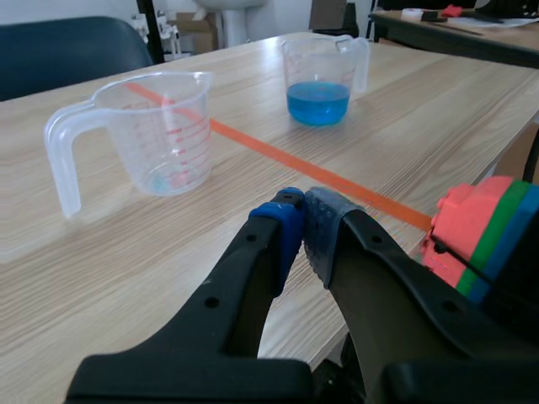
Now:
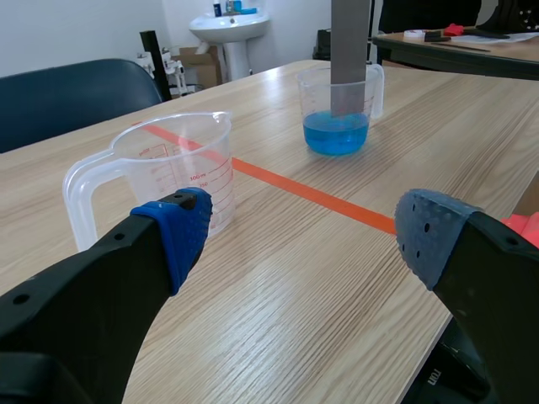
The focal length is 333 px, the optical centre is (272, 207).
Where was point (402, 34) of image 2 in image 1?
[400, 12]
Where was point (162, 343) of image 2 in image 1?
[134, 280]
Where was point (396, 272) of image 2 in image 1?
hidden
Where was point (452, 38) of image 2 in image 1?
[449, 19]
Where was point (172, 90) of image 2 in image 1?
[166, 56]
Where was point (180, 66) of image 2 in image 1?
[176, 31]
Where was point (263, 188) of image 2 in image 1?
[242, 151]
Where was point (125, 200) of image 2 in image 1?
[108, 154]
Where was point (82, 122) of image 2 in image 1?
[70, 80]
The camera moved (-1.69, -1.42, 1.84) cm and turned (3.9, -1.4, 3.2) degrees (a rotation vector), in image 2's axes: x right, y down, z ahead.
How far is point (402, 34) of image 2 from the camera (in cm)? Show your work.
Match in image 1: (400, 12)
Lens distortion: small
Corrected for the turn = (400, 12) rotated by (-3.9, 1.4, -3.2) degrees = (394, 33)
Shift in x = 394 − 402 = -8 px, too small to triangulate
Estimated depth ≈ 110.3 cm
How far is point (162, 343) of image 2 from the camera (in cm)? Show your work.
Match in image 1: (134, 280)
Lens distortion: small
Corrected for the turn = (134, 280) rotated by (-3.9, 1.4, -3.2) degrees = (146, 311)
Shift in y = 311 − 343 = -32 px
Pixels from centre = 311 − 207 = 104 px
Depth = (focal length × move down − pixels from centre × move ahead) / shift = (333 × (-1.42) − 104 × 1.84) / (-32) = (-472.86 − 191.36) / (-32) = -664.22 / (-32) = 20.8 cm
